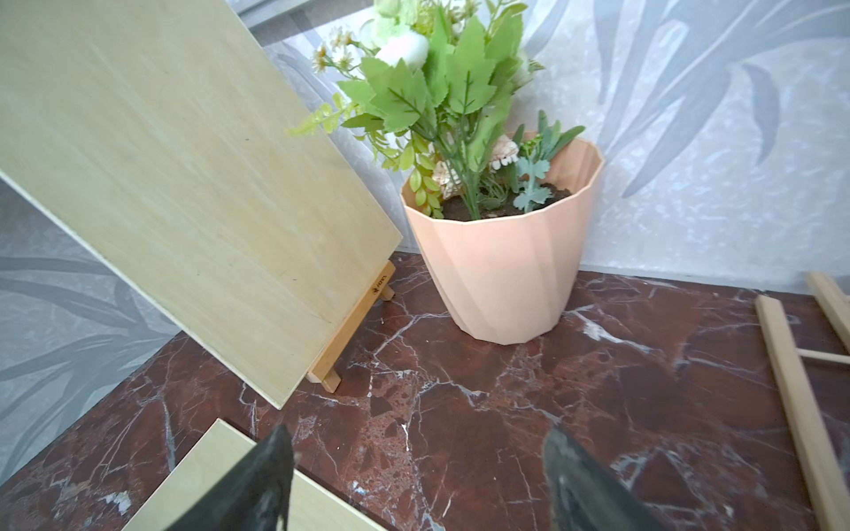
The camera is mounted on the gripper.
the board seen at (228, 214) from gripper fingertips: 32 centimetres
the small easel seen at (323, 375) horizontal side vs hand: left
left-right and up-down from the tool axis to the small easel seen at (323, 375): left: 11 centimetres, down: 17 centimetres
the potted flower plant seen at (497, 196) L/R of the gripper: right
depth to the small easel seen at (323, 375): 35 centimetres
